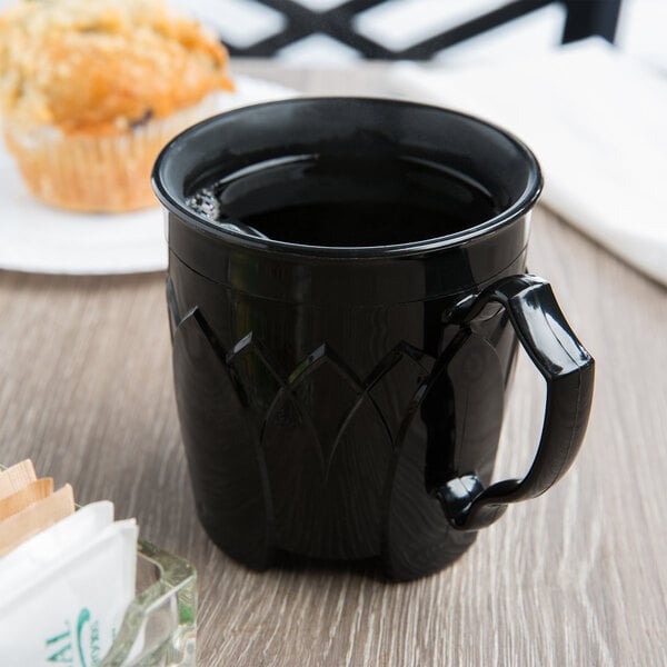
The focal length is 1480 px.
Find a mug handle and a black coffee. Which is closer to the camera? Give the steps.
Mug handle: at (560, 399), depth ≈ 30.3 cm
Black coffee: at (346, 200), depth ≈ 35.7 cm
Compare the depths: 30.3 < 35.7
Closer to the camera: mug handle
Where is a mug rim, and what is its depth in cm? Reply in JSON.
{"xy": [348, 252], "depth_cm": 30.1}
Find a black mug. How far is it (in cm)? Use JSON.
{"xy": [357, 328], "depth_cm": 31.1}
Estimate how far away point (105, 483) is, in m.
0.39
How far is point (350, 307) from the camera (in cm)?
30.9
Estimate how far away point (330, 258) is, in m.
0.30
